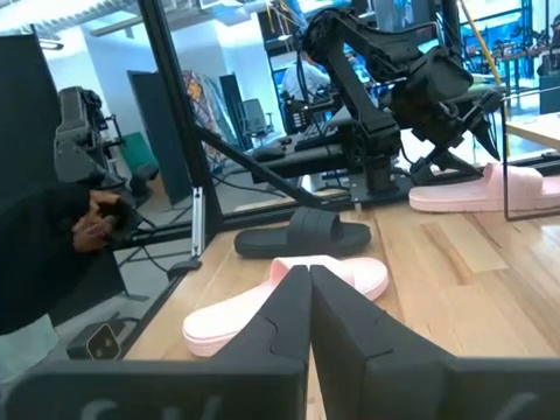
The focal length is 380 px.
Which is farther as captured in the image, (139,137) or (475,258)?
(139,137)

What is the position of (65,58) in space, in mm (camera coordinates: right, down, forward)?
(-2215, -1564, 3845)

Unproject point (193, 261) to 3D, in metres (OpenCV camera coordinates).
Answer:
(-0.157, 0.094, 0.678)

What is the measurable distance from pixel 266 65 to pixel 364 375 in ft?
15.756

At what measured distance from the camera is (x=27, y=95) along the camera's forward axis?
6.270ft

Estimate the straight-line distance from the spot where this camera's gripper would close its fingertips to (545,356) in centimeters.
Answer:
31.2

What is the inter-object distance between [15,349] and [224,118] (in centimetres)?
334.2

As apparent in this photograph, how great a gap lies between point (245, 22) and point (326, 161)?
3941 mm

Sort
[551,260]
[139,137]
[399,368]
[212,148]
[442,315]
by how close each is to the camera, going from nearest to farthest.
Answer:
[399,368] → [442,315] → [551,260] → [212,148] → [139,137]

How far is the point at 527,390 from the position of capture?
36mm

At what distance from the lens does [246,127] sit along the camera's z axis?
4651 millimetres

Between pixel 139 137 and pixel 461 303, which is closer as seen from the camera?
pixel 461 303

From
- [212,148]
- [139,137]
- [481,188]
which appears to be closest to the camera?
[481,188]

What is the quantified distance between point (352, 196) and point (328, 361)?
711mm

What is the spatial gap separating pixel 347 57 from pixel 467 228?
411mm

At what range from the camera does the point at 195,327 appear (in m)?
0.427

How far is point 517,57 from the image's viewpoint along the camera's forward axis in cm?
364.6

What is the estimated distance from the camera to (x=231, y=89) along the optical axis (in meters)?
4.536

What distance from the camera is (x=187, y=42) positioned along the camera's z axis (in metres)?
4.385

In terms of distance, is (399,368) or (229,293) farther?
(229,293)

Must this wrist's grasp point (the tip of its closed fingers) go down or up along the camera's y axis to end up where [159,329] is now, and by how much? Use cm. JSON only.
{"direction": "down", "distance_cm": 14.0}

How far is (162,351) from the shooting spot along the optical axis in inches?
17.46

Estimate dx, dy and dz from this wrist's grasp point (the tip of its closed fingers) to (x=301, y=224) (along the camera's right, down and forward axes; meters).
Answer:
(0.024, 0.004, 0.481)

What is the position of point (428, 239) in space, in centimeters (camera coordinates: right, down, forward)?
(22.3, 4.4, 56.5)

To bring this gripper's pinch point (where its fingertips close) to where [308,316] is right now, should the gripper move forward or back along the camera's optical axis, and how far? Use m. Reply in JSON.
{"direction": "back", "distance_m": 0.036}

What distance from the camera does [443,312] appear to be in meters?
0.398

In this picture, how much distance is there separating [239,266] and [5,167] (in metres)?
1.776
